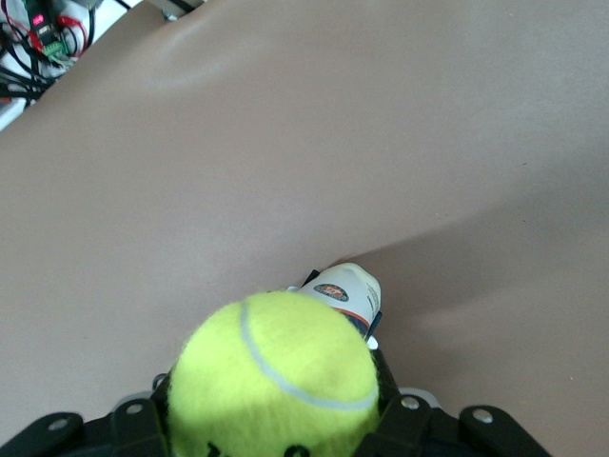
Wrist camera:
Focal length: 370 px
Where along the depth axis is the spot at [349, 63], counting from the camera?
=> 381 millimeters.
Quick check: how far is the spot at [176, 442] from the spot at [219, 113]?
=> 391 millimeters.
I'd like the distance from the camera to the spot at [219, 113].
=> 433 millimeters.
At what distance from the camera does the spot at [176, 442] appear?
=> 103 millimeters.
Which of the two, the spot at [232, 437] or the spot at [126, 273], is further from the camera?
=> The spot at [126, 273].
What's the depth to the spot at [133, 398]?
=> 120 millimeters.
How distant is the spot at [577, 109] from the spot at [126, 273]?
=> 556 millimeters.
